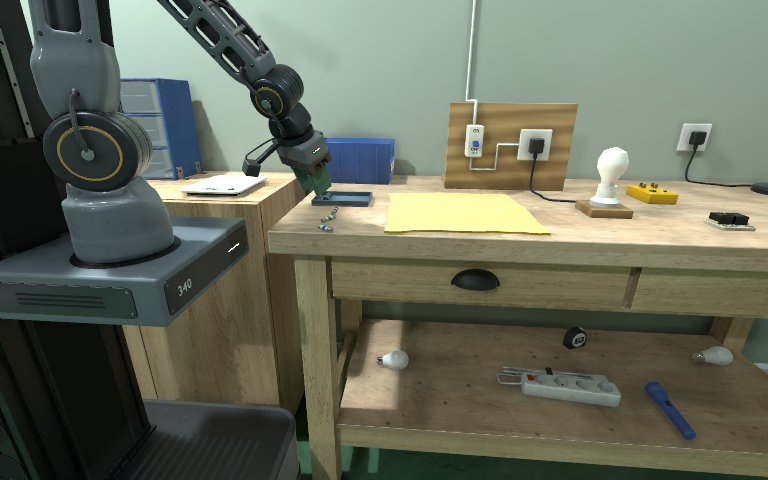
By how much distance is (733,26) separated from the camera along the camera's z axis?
3.548 ft

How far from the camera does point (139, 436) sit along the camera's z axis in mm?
914

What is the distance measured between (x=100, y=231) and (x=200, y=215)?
1.357 feet

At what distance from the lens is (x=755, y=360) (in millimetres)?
1449

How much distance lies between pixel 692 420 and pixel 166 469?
1331mm

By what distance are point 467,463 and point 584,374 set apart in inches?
17.77

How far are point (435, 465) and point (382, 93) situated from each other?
1.179 m

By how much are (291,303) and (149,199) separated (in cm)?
69.6

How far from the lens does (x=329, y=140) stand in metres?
1.265

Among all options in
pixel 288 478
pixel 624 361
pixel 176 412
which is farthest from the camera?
pixel 624 361

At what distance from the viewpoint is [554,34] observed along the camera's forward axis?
1.123 meters

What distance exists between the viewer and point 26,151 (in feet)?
2.053

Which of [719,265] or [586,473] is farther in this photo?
[586,473]

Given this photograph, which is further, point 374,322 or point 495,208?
point 374,322

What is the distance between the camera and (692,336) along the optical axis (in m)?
1.364

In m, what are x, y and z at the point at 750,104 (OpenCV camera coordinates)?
(1.123, -0.415, 1.147)

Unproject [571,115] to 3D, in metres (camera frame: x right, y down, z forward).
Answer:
(0.507, -0.336, 1.012)

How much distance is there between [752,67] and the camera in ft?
3.651

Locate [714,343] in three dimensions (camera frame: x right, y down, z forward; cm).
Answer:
(116.9, 36.6, 132.5)

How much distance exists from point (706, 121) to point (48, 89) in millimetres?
1614

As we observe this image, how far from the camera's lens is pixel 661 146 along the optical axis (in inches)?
47.57

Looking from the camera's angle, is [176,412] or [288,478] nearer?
[288,478]

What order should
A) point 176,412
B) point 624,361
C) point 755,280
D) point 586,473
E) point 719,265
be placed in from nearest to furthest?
point 719,265
point 755,280
point 176,412
point 586,473
point 624,361
